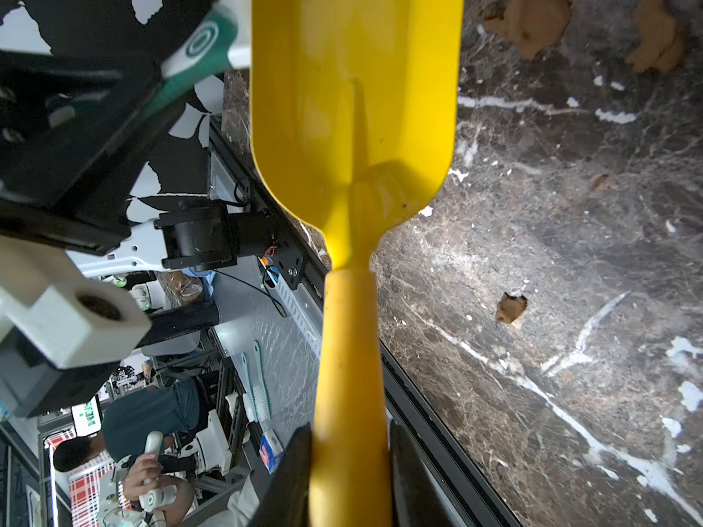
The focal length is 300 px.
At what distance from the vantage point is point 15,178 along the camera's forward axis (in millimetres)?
118

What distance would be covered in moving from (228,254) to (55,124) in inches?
11.17

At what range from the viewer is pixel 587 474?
19.6 cm

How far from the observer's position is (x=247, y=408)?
710mm

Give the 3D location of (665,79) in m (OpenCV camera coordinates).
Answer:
(0.149, -0.082, 0.146)

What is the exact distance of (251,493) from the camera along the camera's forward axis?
0.081 m

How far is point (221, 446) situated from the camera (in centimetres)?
86.8

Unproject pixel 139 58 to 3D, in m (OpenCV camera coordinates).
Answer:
(-0.096, -0.086, 0.134)

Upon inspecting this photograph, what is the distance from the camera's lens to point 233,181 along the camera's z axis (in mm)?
566

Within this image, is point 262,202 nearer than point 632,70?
No

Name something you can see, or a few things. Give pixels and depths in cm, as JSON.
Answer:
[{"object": "yellow hand trowel", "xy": [352, 113], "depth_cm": 10.6}]

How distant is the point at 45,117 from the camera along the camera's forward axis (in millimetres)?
135

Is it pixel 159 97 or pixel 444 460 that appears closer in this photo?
pixel 444 460

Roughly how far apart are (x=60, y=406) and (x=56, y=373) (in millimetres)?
21

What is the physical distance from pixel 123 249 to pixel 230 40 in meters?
0.337

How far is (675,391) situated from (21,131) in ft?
1.101

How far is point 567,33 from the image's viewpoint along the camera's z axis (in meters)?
0.170

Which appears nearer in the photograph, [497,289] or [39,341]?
[39,341]
